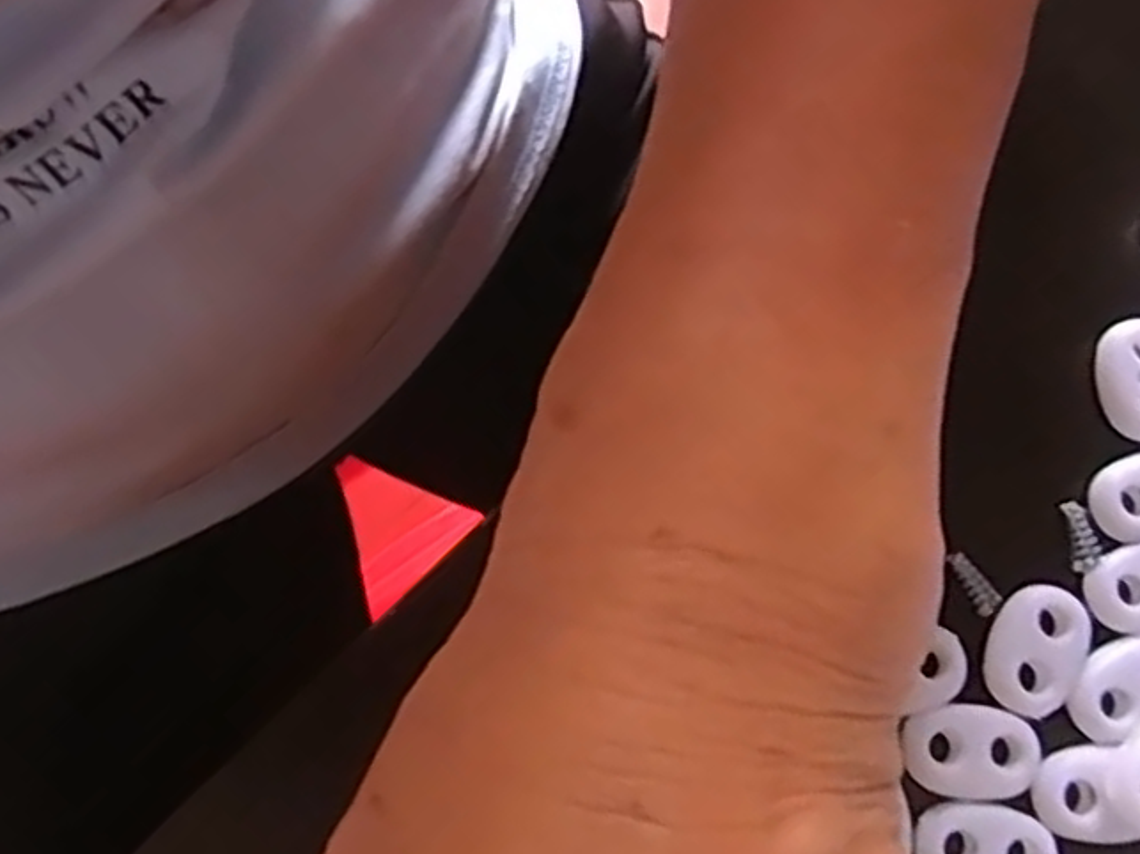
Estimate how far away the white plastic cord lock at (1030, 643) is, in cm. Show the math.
Edge pixels: (1035, 584), (1035, 719)
Real size ≈ 2.3 cm
Apparent size = 719 - 584 = 135 px
Focal length ≈ 1090 px
Depth = focal length × real size / apparent size = 1090 × 2.3 / 135 = 18.6 cm
